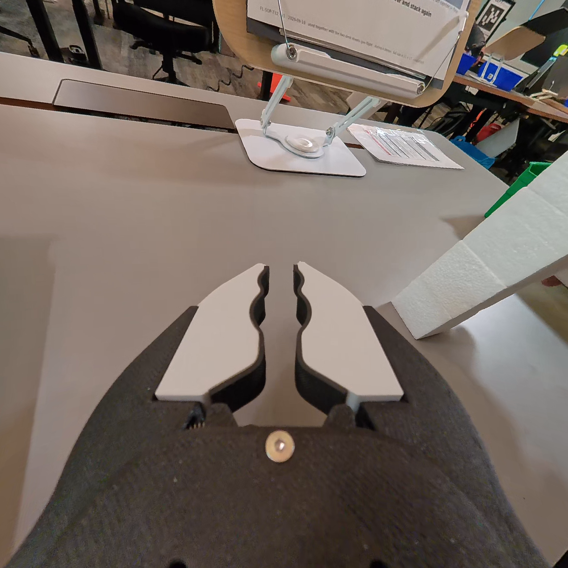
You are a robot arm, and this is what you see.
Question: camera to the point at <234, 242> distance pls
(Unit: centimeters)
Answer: 26.6

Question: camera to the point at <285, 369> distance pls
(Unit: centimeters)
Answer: 19.8

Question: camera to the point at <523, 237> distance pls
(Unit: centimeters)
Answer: 16.0

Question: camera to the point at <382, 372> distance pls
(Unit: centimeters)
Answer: 6.9

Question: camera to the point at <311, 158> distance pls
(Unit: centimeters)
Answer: 42.8

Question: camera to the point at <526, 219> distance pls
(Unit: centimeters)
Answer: 15.7

